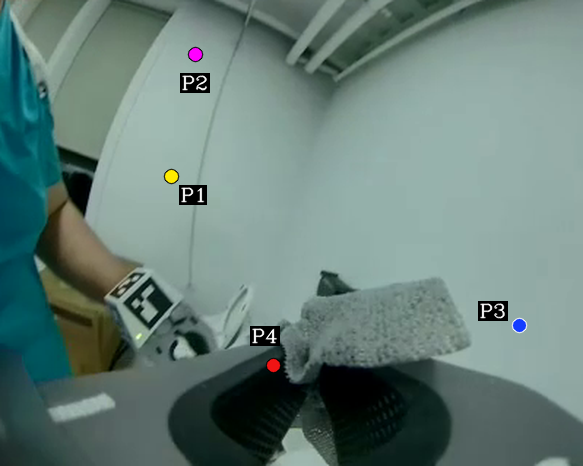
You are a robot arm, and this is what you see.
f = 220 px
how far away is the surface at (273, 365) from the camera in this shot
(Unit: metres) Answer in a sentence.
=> In this image, the depth of the surface at (273, 365) is roughly 0.08 m.
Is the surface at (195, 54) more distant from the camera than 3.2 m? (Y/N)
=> N
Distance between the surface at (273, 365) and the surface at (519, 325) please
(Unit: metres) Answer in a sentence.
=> distance from the surface at (273, 365) to the surface at (519, 325) is roughly 0.60 m
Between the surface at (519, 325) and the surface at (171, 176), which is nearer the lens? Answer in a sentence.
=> Out of the surface at (171, 176) and the surface at (519, 325), closest to the camera is the surface at (519, 325).
